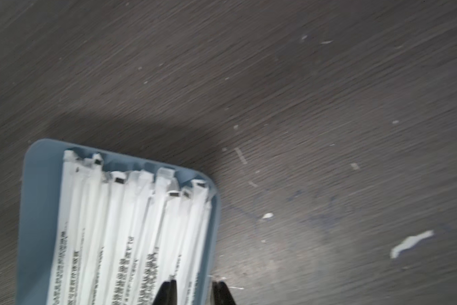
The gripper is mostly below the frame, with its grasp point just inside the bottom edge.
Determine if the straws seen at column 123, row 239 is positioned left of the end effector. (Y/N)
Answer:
Y
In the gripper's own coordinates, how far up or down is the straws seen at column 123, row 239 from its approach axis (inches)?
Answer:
3.2 inches down
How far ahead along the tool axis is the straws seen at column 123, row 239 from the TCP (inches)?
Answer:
4.4 inches
